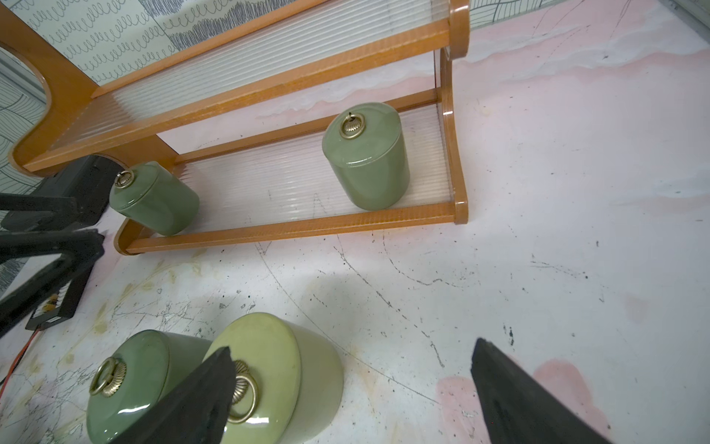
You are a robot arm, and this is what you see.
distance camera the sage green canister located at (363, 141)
208 millimetres
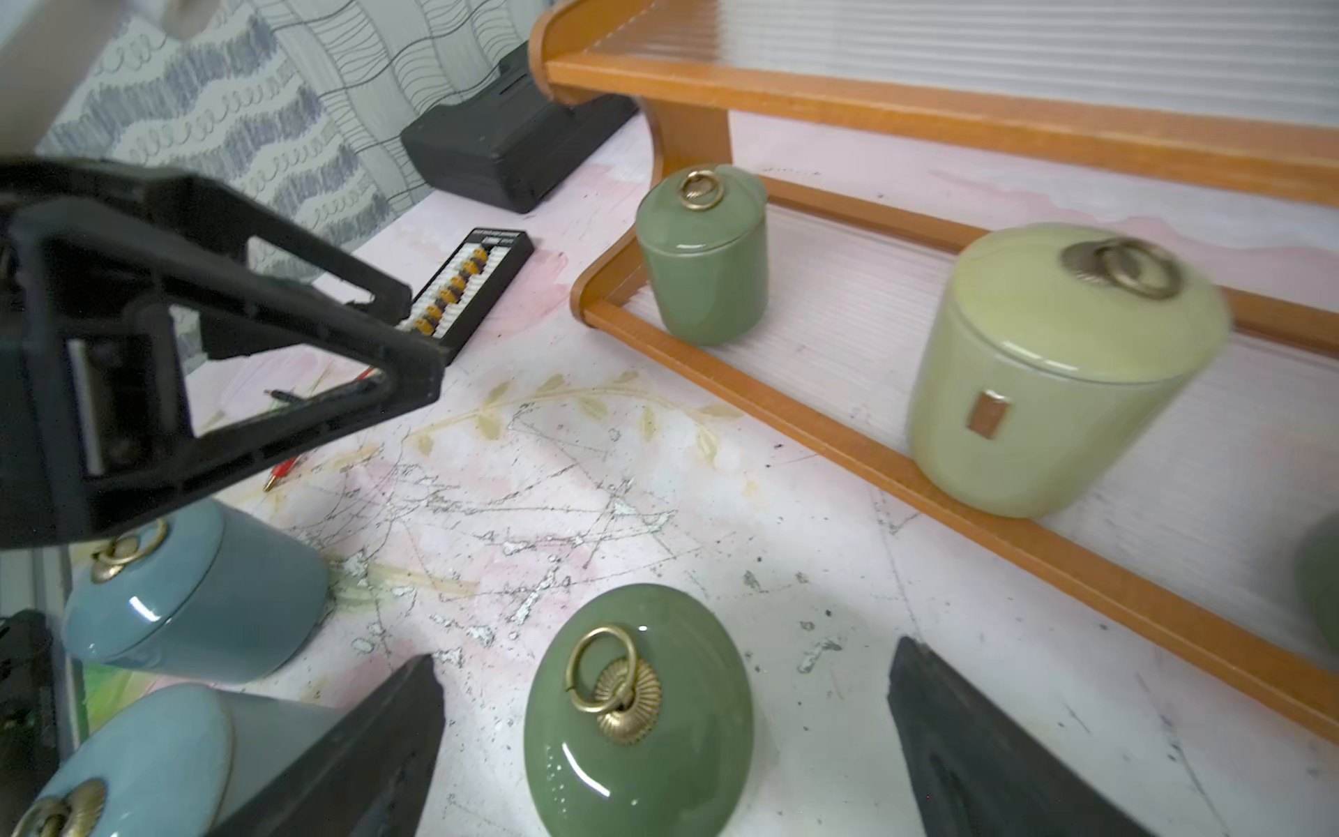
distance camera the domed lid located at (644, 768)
134 millimetres
